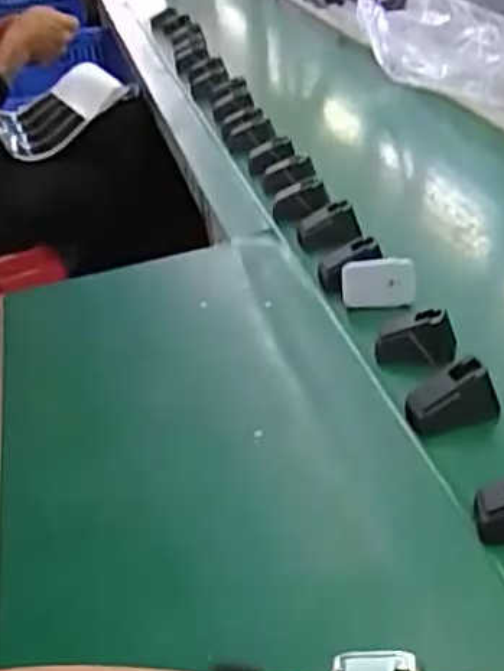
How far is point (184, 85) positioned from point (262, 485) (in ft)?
3.67

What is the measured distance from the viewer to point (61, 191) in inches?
63.58

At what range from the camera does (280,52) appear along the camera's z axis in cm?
227.7

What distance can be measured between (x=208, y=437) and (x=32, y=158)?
1.15m

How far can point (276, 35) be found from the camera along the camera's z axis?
232.9 cm

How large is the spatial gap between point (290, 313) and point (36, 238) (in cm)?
95.2

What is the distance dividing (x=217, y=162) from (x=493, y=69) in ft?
1.46

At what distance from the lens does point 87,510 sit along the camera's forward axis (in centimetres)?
63.9

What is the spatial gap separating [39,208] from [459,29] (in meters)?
0.83

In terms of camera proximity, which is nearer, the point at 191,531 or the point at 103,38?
the point at 191,531

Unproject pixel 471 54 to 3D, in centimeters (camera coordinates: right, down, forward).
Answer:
(34.3, -43.4, 128.4)

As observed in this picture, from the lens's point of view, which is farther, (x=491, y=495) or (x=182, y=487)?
(x=182, y=487)

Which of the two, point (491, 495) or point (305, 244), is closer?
point (491, 495)

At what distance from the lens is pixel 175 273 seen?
35.25 inches

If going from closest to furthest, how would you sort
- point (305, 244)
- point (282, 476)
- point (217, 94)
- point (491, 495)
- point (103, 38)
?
point (491, 495) → point (282, 476) → point (305, 244) → point (217, 94) → point (103, 38)

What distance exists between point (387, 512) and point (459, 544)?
0.191 feet

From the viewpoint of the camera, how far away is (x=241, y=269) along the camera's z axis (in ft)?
2.83

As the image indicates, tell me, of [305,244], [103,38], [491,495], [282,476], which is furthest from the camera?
[103,38]

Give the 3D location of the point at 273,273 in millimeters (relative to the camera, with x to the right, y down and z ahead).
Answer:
(24, -62, 850)

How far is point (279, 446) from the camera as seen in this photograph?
623 mm

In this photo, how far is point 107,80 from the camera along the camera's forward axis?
1.68 m

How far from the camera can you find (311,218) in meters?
0.93

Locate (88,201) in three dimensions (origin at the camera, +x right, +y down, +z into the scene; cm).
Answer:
(-29.6, -24.5, 160.3)
